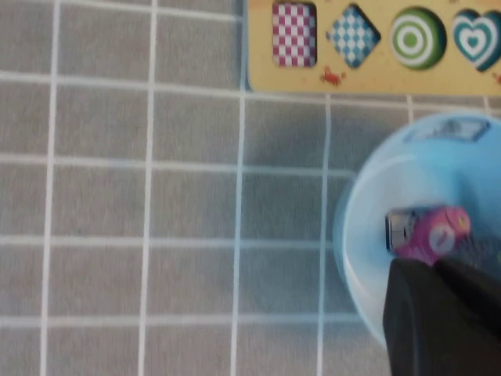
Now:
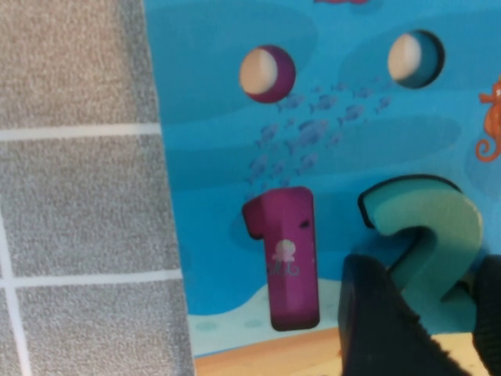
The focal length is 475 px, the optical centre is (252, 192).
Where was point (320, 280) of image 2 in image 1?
out of view
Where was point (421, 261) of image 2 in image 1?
out of view
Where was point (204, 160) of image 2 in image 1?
out of view
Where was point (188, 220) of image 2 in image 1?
out of view
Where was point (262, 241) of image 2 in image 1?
out of view
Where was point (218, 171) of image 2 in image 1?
out of view
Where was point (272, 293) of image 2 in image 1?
out of view
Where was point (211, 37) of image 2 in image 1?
out of view
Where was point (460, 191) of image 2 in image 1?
out of view
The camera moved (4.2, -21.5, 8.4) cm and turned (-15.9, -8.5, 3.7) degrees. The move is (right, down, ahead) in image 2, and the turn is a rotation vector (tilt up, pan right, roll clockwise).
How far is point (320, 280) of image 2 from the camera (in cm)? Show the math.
Match in image 1: out of view, so can't triangulate
Estimated depth ≈ 12.4 cm
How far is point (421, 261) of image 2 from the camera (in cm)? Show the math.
Match in image 1: out of view, so can't triangulate
Estimated depth ≈ 11.7 cm
